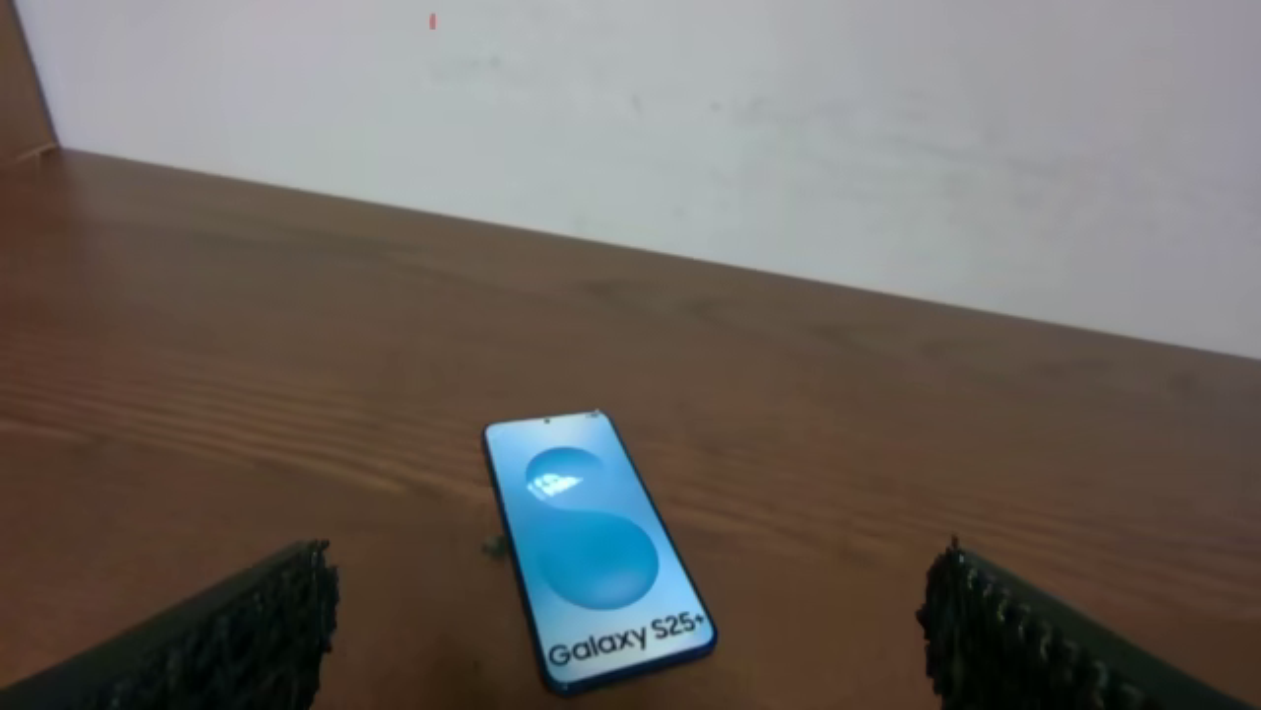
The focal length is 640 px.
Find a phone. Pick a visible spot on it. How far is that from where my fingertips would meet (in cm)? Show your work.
Where the fingertips would meet: pixel (629, 582), depth ≈ 9.5 cm
Phone: pixel (619, 618), depth ≈ 26.7 cm
Forward = object depth - fingertip depth = 26.7 - 9.5 = 17.2 cm
Right of the fingertips ≈ -0.6 cm
Down from the fingertips ≈ 7.6 cm
Distance = √(forward² + right² + down²) = √(17.2² + (-0.6)² + 7.6²) = 18.8 cm
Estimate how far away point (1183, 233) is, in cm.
58.8
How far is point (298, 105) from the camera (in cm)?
56.2
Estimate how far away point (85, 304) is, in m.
0.399
